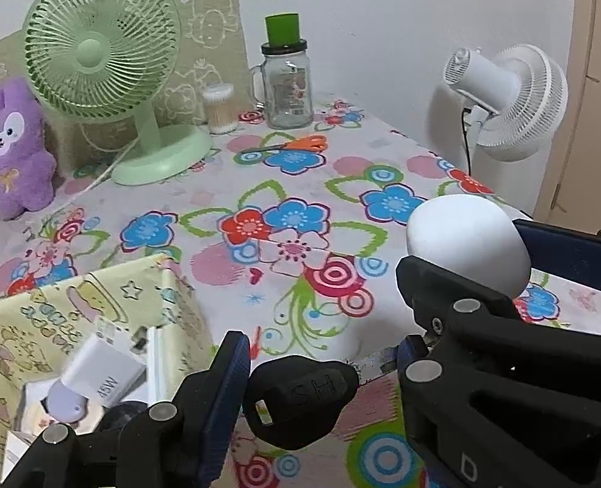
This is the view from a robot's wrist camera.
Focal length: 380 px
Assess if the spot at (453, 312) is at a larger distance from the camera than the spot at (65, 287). no
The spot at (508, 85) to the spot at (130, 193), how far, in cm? 75.2 cm
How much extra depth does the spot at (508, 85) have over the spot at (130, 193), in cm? About 16.3 cm.
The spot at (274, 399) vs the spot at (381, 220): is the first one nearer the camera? yes
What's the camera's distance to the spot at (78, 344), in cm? Maybe 22.6 cm.
